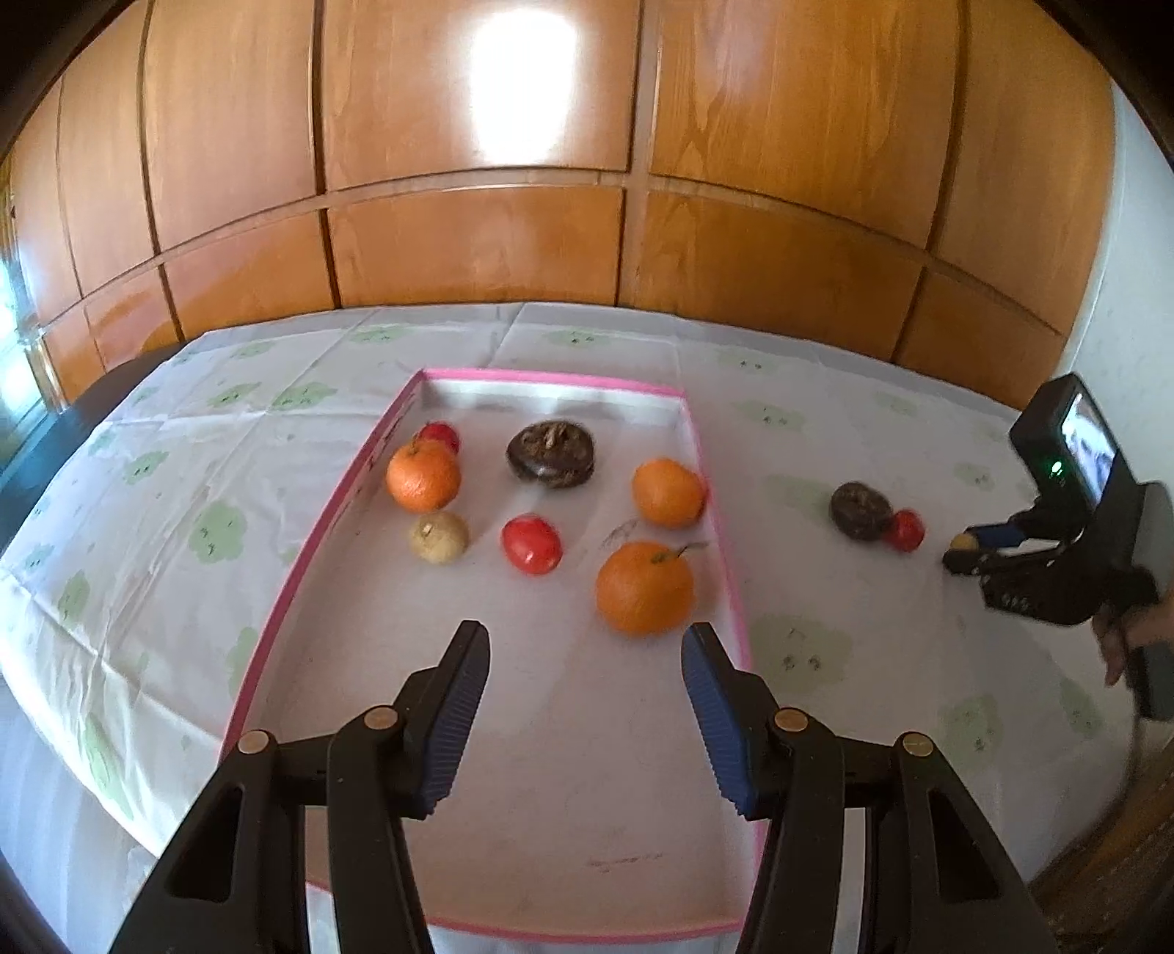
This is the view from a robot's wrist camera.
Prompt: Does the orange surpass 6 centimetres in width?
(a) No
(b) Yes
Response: a

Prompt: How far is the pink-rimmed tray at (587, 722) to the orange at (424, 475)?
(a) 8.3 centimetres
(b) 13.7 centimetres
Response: b

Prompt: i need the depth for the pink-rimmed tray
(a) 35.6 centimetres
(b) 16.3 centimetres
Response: b

